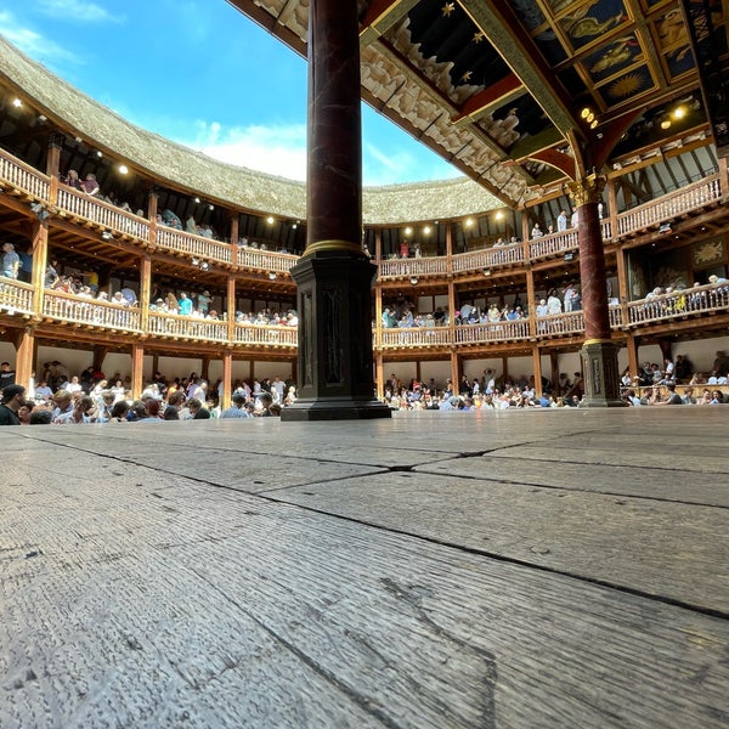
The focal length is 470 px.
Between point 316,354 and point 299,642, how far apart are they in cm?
298

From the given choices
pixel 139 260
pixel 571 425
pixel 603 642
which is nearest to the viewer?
pixel 603 642

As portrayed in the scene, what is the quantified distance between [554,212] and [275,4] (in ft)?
48.5

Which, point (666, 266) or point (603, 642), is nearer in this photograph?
point (603, 642)

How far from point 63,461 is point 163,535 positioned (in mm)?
883

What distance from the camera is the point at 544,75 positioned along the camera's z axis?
614 cm

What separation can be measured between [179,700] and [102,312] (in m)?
13.4

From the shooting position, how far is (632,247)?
13.7 metres

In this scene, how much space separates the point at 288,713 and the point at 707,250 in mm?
16970

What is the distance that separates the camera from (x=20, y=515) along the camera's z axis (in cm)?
62

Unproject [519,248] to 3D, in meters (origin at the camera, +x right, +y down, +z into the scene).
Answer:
(5.34, -4.00, 16.05)

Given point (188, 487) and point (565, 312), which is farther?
point (565, 312)

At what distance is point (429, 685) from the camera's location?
0.24 m

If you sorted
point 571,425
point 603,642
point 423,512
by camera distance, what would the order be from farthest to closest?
1. point 571,425
2. point 423,512
3. point 603,642

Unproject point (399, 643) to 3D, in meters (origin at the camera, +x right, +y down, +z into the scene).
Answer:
(0.02, 0.17, 0.28)

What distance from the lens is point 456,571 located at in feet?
1.27

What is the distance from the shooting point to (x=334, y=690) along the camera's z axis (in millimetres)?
236

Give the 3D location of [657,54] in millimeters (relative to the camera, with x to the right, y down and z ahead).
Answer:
(3792, -4012, 6012)

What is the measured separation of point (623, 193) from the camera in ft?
50.3

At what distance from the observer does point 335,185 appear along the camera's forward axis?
11.1ft

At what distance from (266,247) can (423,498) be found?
18.9 m

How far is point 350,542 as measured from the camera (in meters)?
0.48

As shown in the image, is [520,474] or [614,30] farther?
[614,30]
